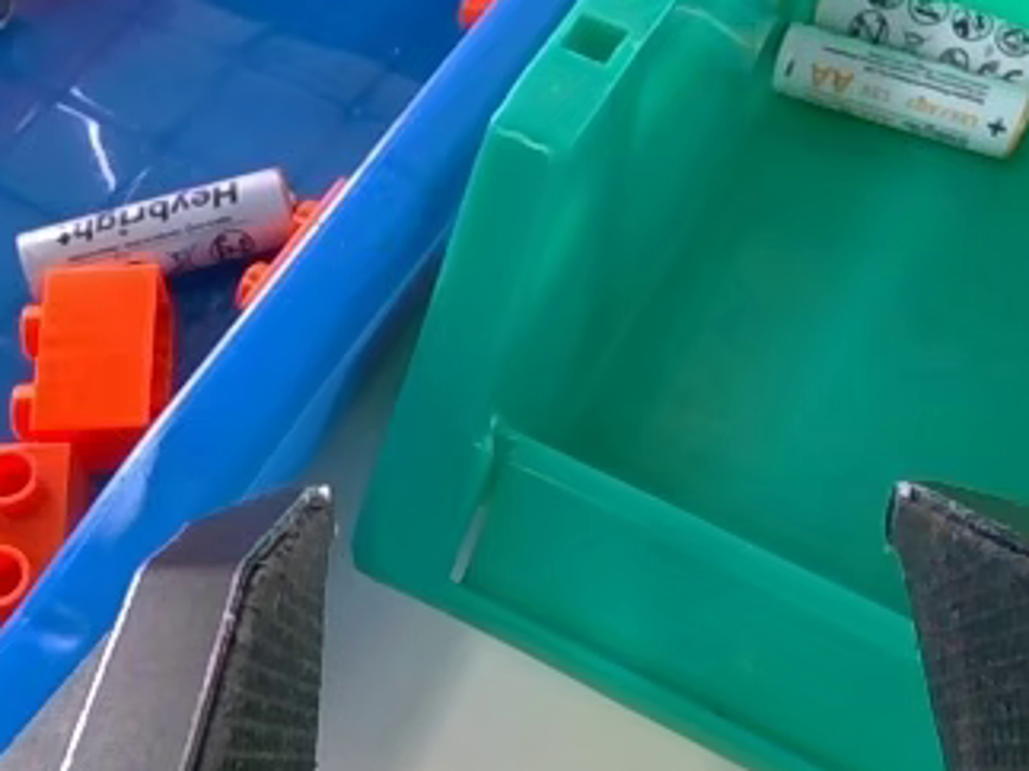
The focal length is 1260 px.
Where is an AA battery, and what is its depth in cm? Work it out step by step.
Pixel: (237, 218)
Edge pixels: (25, 269), (291, 205)
Apparent span = √((291 − 25)² + (269 − 205)²) = 274 px
True span ≈ 4.7 cm
Distance from the camera = focal length × true span / apparent span = 1260 × 4.7 / 274 = 21.6 cm
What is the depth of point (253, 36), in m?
0.252
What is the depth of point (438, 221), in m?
0.170
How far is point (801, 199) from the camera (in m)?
0.244
